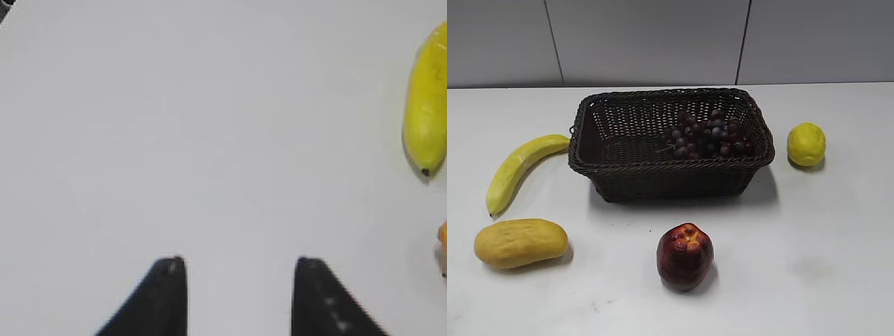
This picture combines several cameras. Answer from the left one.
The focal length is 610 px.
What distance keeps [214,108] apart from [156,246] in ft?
0.368

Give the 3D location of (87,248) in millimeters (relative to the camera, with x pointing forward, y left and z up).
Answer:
(373, 83, -49)

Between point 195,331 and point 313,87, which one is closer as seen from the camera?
point 195,331

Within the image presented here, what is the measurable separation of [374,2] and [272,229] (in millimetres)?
227

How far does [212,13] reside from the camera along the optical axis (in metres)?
0.491

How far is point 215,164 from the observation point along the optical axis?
40.2 cm

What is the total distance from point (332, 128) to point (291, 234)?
8.7 centimetres

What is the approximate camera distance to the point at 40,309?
353 millimetres

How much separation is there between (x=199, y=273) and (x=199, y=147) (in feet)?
0.302

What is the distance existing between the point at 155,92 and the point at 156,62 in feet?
0.107

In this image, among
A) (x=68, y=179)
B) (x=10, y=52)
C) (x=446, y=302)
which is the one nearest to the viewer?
(x=446, y=302)

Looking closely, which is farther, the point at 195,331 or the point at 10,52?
the point at 10,52

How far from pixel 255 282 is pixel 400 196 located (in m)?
0.107

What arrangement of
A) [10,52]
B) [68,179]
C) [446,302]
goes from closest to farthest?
[446,302], [68,179], [10,52]

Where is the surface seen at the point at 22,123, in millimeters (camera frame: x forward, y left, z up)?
(435, 144, 32)

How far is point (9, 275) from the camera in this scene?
367mm

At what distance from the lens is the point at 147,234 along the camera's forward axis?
37.5cm

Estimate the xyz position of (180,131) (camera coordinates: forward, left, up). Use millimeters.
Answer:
(420, 30, 25)

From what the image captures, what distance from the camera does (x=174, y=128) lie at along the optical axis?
0.422m

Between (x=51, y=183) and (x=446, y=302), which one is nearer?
(x=446, y=302)

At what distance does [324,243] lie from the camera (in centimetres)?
36.3

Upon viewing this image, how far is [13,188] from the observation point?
15.86 inches

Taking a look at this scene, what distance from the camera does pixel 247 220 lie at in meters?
0.375
